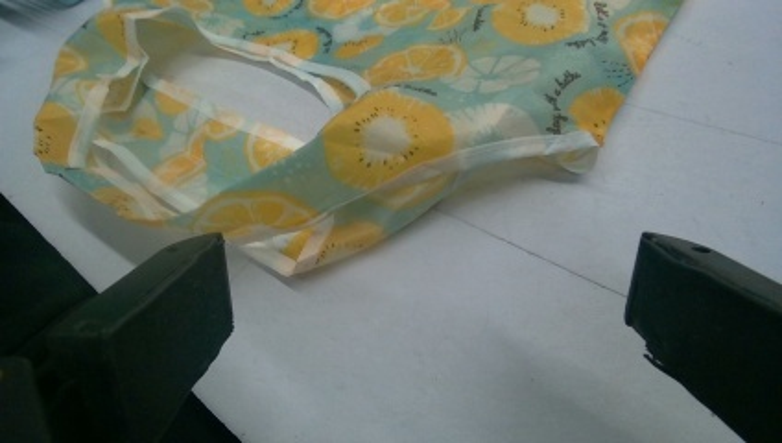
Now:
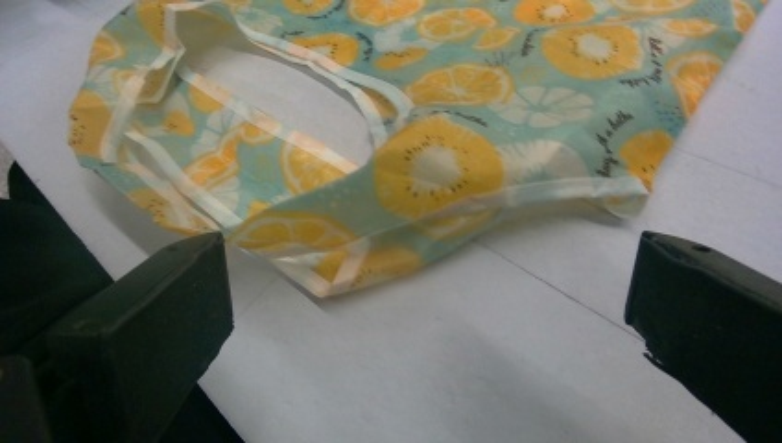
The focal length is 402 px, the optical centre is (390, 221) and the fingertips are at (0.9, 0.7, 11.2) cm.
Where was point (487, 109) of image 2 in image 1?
[439, 82]
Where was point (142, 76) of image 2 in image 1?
[106, 85]
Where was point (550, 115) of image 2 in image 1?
[499, 81]
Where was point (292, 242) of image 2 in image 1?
[255, 224]
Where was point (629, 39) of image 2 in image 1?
[575, 5]
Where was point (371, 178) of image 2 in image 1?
[322, 151]
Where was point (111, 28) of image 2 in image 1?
[73, 42]
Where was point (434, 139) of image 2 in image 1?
[383, 110]
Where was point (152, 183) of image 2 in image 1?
[118, 183]
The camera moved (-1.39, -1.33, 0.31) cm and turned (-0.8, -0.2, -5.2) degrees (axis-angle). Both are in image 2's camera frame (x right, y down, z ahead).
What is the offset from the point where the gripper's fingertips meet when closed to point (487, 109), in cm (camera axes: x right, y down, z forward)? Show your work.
Same point in image 1: (439, 82)
Lens distortion: small
Without the rotation = (439, 82) rotated by (0.8, 0.2, 5.2) degrees = (453, 81)
Parallax in x = 453 − 487 = -34 px
Pixels from centre = 453 − 390 = 63 px
Depth = (focal length × move right − pixels from centre × move ahead) ÷ parallax = (402 × (-1.39) − 63 × 0.31) ÷ (-34) = (-558.78 − 19.53) ÷ (-34) = -578.31 ÷ (-34) = 17.0 cm
Right of the camera = (x − centre x) × depth ÷ focal length = (487 − 390) × 17.0 ÷ 402 = 4.1 cm
Down from the camera = (y − centre y) × depth ÷ focal length = (109 − 221) × 17.0 ÷ 402 = -4.7 cm
Offset = (right, down, depth) − fingertips = (4.1, -4.7, 17.0) − (0.9, 0.7, 11.2) = (3.2, -5.4, 5.8) cm
Between the fingers? no
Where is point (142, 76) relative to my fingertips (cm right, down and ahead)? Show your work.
Same point in image 1: (106, 85)
Lens distortion: small
Without the rotation = (106, 85) rotated by (0.8, 0.2, 5.2) degrees = (120, 54)
Parallax in x = 120 − 142 = -22 px
Pixels from centre = 120 − 390 = -270 px
Depth = (focal length × move right − pixels from centre × move ahead) ÷ parallax = (402 × (-1.39) − (-270) × 0.31) ÷ (-22) = (-558.78 − (-83.7)) ÷ (-22) = -475.08 ÷ (-22) = 21.6 cm
Right of the camera = (x − centre x) × depth ÷ focal length = (142 − 390) × 21.6 ÷ 402 = -13.3 cm
Down from the camera = (y − centre y) × depth ÷ focal length = (76 − 221) × 21.6 ÷ 402 = -7.8 cm
Offset = (right, down, depth) − fingertips = (-13.3, -7.8, 21.6) − (0.9, 0.7, 11.2) = (-14.2, -8.5, 10.4) cm
Between the fingers? no
